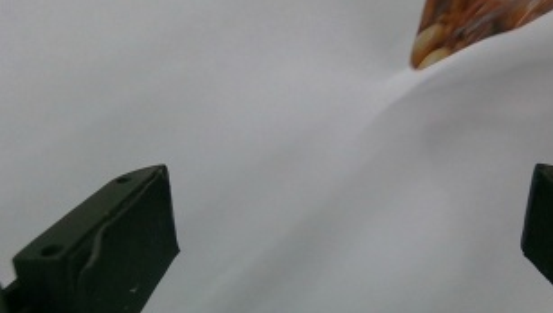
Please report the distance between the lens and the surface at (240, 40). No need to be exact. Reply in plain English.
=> The distance from the camera to the surface at (240, 40) is 9 inches.
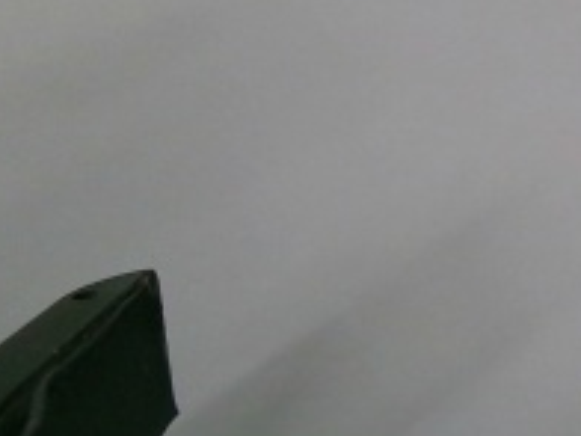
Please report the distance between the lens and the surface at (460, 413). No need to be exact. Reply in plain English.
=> The distance from the camera to the surface at (460, 413) is 5 inches.
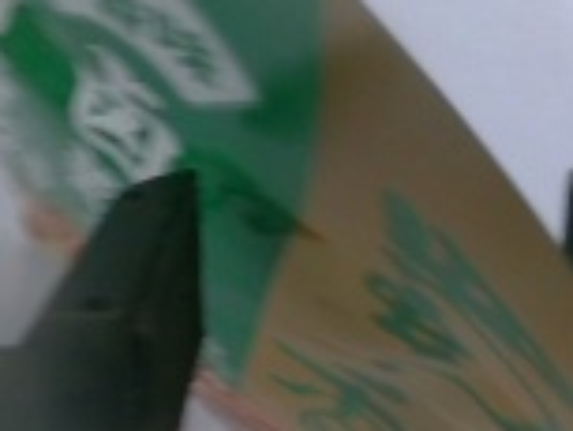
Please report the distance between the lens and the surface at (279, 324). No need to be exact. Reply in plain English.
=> The distance from the camera to the surface at (279, 324) is 6 inches.
